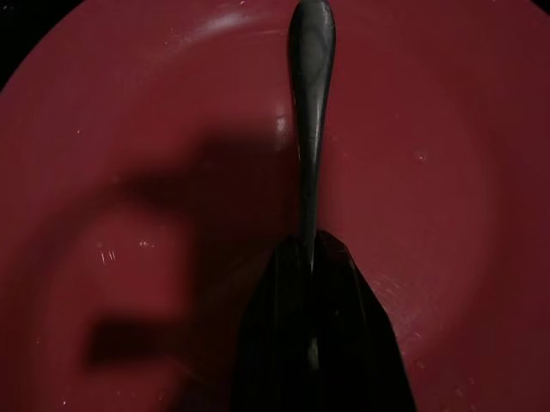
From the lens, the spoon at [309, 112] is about 10cm away.
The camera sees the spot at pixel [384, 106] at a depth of 13cm.
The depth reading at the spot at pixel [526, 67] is 12cm.
